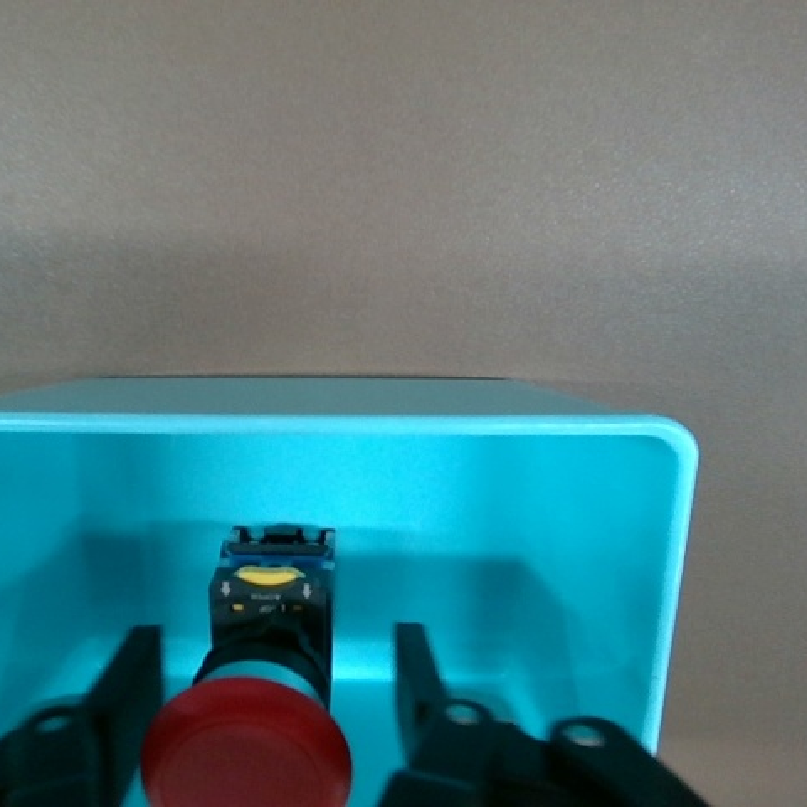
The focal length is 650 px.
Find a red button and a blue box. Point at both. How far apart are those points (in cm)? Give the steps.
Red button: at (237, 740), depth ≈ 10.9 cm
Blue box: at (506, 513), depth ≈ 18.2 cm
Offset in the image plane ≈ 7.1 cm
Depth offset = 18.2 − 10.9 = 7.3 cm
Distance = √(offset in the image plane² + depth offset²) = √(7.1² + 7.3²) = 10.2 cm
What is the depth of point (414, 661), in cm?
13.7
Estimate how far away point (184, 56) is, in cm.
16.1
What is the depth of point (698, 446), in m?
0.178
